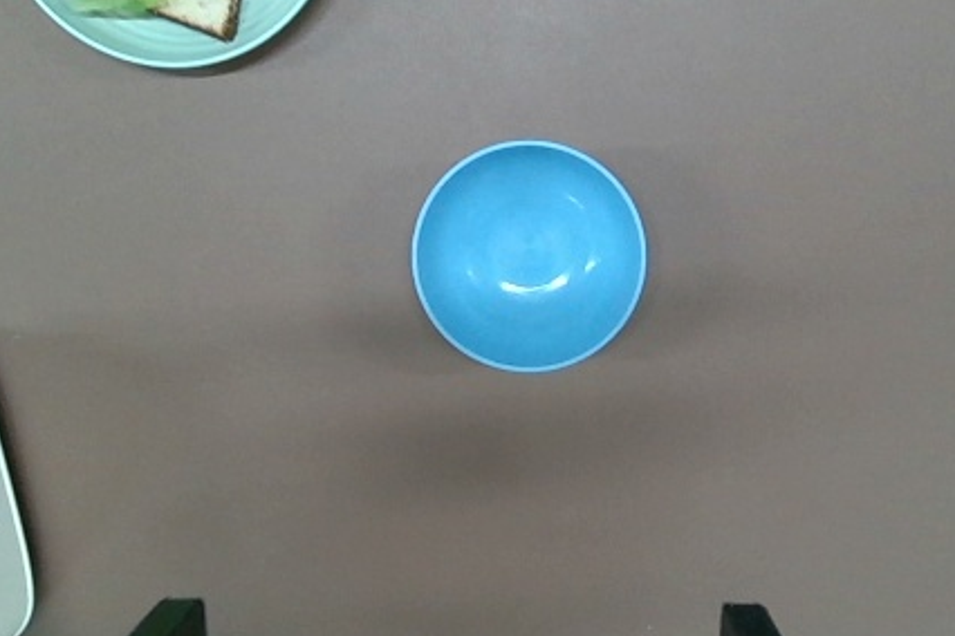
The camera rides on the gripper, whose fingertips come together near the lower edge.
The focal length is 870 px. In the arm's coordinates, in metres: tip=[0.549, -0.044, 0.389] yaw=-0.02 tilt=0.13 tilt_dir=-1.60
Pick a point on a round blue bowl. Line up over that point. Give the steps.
Round blue bowl: at (527, 245)
Going straight down, the gripper lands at: (506, 262)
Offset right in the picture ≈ 0.014 m
Offset up in the picture ≈ 0.010 m
Picture right, in the arm's axes = (cos(yaw), sin(yaw)) = (cos(-0.02), sin(-0.02)) = (1.000, -0.020)
Picture up, in the arm's axes = (-sin(yaw), cos(yaw)) = (0.020, 1.000)
Move = offset right × picture right + offset up × picture up = 0.014 × (1.000, -0.020) + 0.010 × (0.020, 1.000) = (0.014, 0.010) m
New position = tip + move = (0.549, -0.044) + (0.014, 0.010) = (0.563, -0.034) m
Distance to move = √(0.014² + 0.010²) = 0.017 m
Lined up before the move (within 0.02 m)? 0.017 < 0.02, so yes
